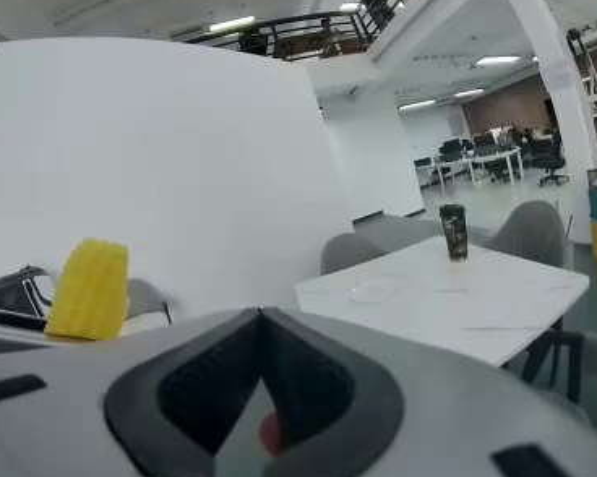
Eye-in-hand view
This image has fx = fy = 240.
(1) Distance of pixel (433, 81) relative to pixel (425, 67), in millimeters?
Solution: That's roughly 1217 millimeters.
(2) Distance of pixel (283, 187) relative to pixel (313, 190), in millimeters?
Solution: That's roughly 238 millimeters.
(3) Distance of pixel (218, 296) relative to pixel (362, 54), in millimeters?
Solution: That's roughly 3961 millimeters.
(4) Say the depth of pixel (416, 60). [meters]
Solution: Pixel (416, 60) sits about 3.416 meters away.
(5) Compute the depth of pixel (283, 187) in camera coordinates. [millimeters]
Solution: Approximately 1768 millimeters.
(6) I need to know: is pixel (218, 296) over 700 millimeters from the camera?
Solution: yes
